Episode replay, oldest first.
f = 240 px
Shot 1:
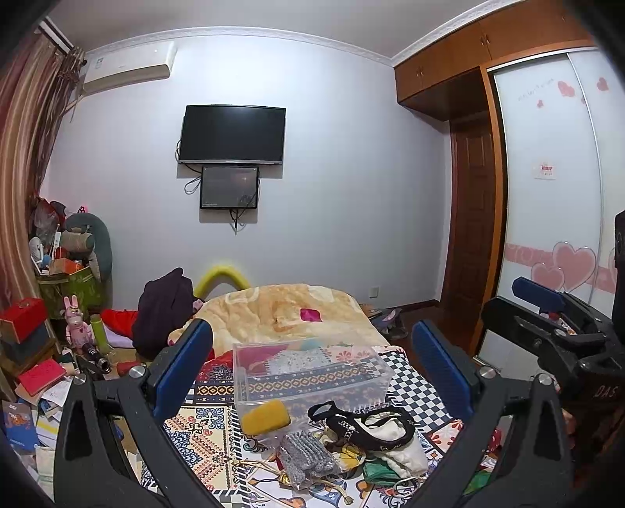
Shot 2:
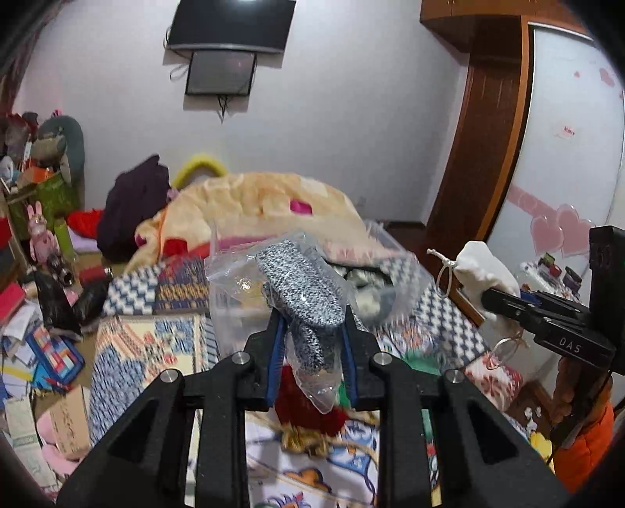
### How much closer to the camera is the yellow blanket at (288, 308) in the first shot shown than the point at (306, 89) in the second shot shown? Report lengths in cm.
38 centimeters

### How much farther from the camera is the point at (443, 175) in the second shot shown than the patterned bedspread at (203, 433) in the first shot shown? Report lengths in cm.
184 centimeters

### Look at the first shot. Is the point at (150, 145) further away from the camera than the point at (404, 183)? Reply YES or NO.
NO

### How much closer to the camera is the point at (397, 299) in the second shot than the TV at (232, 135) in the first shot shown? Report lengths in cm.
116 centimeters

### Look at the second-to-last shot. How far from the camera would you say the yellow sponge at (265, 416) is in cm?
26 centimeters

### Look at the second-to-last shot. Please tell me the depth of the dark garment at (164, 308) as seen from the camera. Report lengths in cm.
82 centimeters

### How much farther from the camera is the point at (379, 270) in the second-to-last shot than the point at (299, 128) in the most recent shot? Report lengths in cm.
61 centimeters

